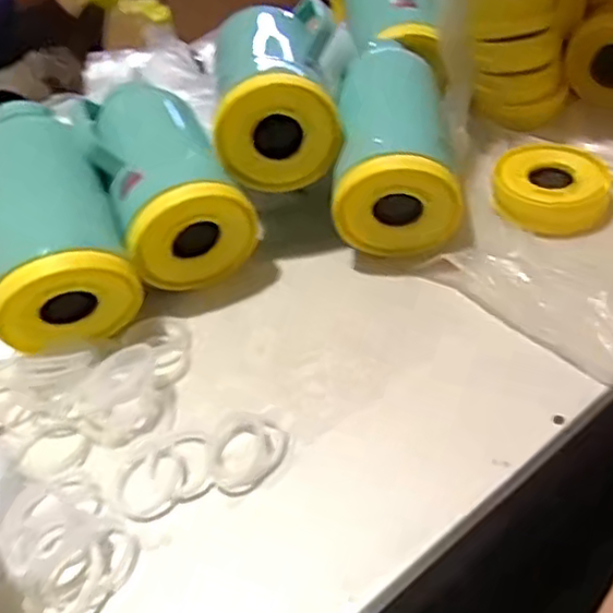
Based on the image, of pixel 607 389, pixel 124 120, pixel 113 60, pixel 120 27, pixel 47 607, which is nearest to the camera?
pixel 47 607

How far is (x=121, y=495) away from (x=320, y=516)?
164 millimetres

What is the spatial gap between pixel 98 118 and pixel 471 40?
20.74 inches

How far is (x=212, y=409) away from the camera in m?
0.674

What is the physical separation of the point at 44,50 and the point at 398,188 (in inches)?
37.32

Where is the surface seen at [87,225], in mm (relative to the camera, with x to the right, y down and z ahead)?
(-219, -83, 737)

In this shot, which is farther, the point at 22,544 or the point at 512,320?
the point at 512,320

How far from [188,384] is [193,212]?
0.583ft

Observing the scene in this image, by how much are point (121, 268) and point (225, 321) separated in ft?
0.415

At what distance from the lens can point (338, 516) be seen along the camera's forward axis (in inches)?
23.12

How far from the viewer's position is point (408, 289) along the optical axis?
0.774 meters

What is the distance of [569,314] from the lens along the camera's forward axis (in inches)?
26.80

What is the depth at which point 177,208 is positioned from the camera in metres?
0.743

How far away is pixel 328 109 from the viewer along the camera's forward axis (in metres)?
0.733

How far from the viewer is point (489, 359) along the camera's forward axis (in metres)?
0.669

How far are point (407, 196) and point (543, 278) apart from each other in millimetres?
165

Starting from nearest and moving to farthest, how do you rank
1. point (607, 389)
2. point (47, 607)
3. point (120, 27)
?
point (47, 607), point (607, 389), point (120, 27)

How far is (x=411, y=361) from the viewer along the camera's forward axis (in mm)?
686

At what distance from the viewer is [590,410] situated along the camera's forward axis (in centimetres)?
61.7

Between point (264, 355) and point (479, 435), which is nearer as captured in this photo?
point (479, 435)

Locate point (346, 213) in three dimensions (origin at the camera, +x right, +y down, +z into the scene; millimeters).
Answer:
(43, -101, 768)

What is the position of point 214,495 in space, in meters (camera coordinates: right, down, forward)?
(-0.073, 0.150, 0.601)

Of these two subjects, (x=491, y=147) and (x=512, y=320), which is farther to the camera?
(x=491, y=147)
